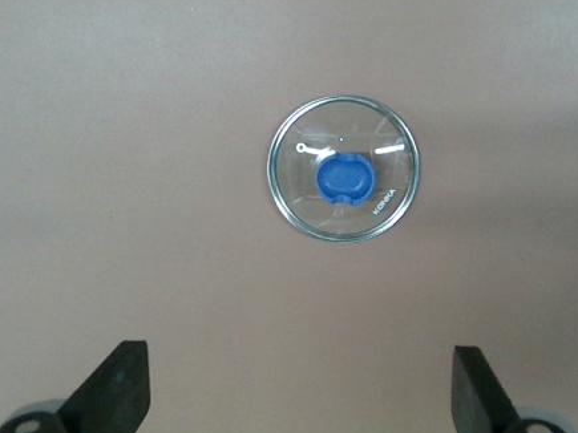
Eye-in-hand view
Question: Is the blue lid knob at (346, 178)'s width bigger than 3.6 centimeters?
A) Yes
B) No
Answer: A

